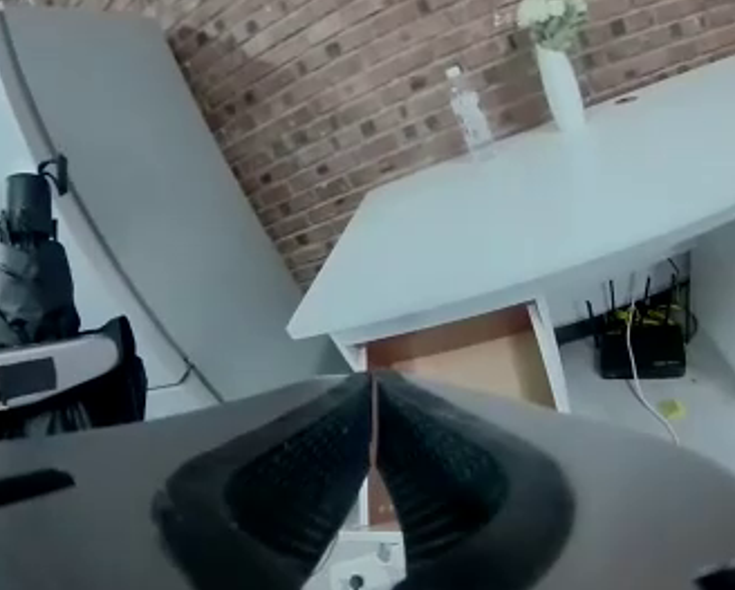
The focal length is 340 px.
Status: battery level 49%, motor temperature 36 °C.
Which is more close to camera, the white desk near (628, 176) or the bottle near (462, 111)?
The white desk.
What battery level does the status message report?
The reported battery level is 49%.
Where along the depth axis is the surface at (142, 281), counting from the camera in meters?
0.580 metres.
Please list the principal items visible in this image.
The image shows a white desk with an open drawer, a clear bottle, a white vase of flowers, a black router with antennas, a brick wall and a black gripper.
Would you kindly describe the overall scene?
The view is tilted and looks past dark gripper fingers towards a white desk standing against a brick wall. A clear bottle and a white vase with pale flowers stand on the desk, and a drawer beneath it is open. A black router with several antennas sits below the desktop, while a large grey panel and some dark equipment appear on the left.
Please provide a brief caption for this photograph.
White desk with an open drawer
